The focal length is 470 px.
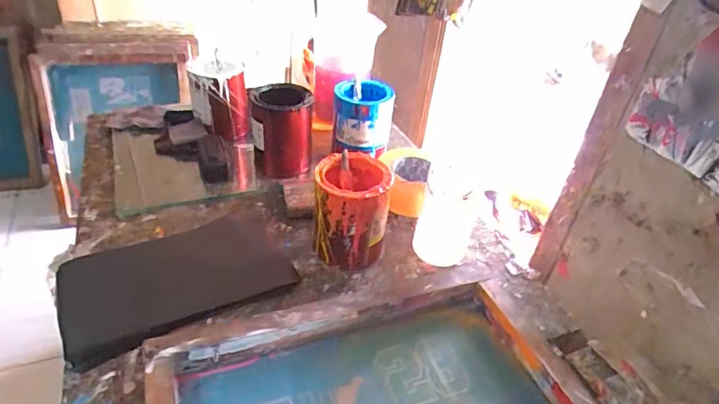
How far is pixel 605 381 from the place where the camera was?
1.926 feet

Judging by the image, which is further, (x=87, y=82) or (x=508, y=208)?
(x=87, y=82)

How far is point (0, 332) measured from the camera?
1220 millimetres

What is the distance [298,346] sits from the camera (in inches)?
22.60

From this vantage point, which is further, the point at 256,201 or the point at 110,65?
the point at 110,65

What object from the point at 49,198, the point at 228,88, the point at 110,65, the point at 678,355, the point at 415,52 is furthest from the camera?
the point at 49,198

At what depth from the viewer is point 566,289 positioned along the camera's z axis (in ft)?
2.459

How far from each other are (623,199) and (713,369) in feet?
0.744

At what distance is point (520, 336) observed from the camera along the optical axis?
58.8 cm

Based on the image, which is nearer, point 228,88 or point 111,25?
point 228,88

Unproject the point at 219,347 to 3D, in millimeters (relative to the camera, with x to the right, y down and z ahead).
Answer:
(-159, 165, 530)

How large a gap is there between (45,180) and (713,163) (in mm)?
1766

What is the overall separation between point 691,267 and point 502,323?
23.2cm

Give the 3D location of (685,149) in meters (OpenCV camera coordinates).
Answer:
(0.376, -0.061, 0.553)

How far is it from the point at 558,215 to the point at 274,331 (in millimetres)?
482

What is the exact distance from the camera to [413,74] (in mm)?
1062

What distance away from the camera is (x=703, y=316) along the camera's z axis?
572 mm

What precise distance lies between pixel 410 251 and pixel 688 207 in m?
0.370

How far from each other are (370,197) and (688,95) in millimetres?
382

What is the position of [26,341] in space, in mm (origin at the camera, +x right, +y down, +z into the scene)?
(-851, 357, 1189)

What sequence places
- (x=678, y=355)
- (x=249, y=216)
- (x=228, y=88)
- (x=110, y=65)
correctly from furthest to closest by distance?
(x=110, y=65) → (x=228, y=88) → (x=249, y=216) → (x=678, y=355)

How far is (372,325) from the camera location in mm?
616

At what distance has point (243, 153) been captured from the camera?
3.065 ft
